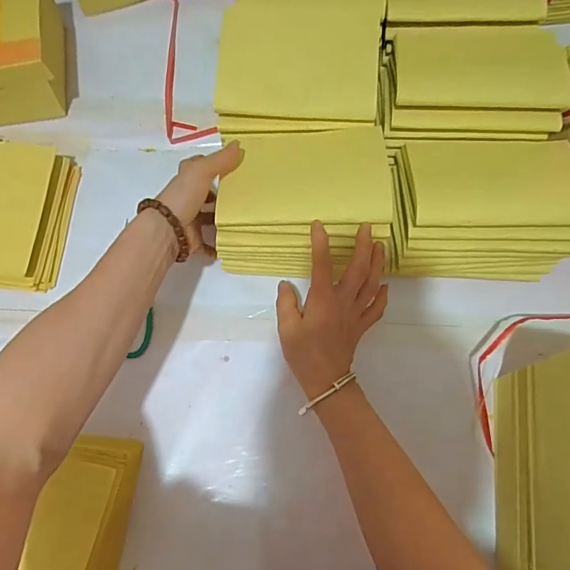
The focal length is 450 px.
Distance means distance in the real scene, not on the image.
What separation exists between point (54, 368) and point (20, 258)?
23.5cm

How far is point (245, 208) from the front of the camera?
41.7 cm

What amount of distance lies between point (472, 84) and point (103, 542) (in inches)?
21.84

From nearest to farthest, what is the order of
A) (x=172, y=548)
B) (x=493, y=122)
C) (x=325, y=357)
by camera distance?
(x=325, y=357), (x=172, y=548), (x=493, y=122)

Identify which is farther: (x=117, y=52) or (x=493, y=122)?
(x=117, y=52)

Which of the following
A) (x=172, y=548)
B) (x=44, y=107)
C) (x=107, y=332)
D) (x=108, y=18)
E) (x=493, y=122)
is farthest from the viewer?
(x=108, y=18)

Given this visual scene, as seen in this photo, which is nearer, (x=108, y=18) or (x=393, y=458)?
(x=393, y=458)

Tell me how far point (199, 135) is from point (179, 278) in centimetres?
19.6

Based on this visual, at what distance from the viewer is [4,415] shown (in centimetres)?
26.6

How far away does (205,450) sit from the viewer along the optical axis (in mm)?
444

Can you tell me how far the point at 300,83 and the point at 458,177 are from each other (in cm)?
18.1

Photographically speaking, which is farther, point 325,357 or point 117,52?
point 117,52

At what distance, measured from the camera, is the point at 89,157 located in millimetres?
566

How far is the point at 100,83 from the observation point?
0.60 metres

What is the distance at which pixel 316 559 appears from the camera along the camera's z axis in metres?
0.39

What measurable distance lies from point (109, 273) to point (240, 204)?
0.14m

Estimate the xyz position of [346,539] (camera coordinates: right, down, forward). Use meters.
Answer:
(0.052, 0.216, 0.381)

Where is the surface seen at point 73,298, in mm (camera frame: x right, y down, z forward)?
(-152, 9, 322)

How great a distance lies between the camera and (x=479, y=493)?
42.1 centimetres

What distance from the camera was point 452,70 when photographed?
480 mm

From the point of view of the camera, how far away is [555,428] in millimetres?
341

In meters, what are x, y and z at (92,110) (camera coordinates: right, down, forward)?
(-0.254, -0.231, 0.593)

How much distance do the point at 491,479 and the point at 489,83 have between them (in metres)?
0.40
